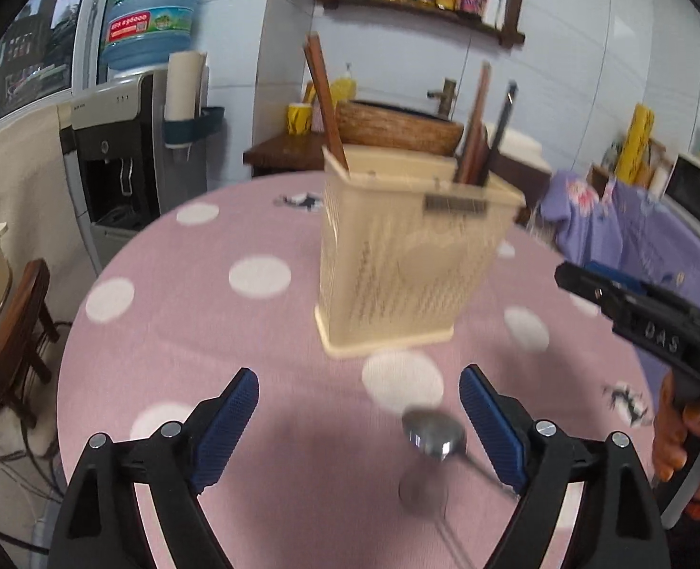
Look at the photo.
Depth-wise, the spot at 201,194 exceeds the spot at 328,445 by twenty-five inches.
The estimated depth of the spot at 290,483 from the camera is six inches.
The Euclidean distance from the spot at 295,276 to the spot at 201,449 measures ten inches.
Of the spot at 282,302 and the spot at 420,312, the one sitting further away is the spot at 282,302.
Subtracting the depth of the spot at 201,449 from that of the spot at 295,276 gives ten inches.
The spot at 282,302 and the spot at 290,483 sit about seven inches from each other.
